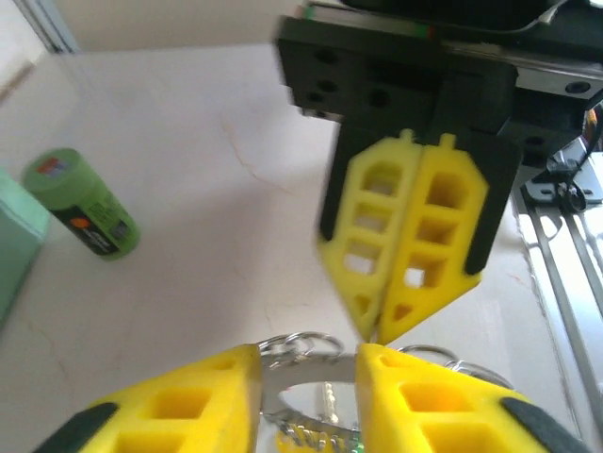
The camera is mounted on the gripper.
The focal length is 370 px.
the green bottle at (59, 178) lateral position vs fingertips: 197 millimetres to the left
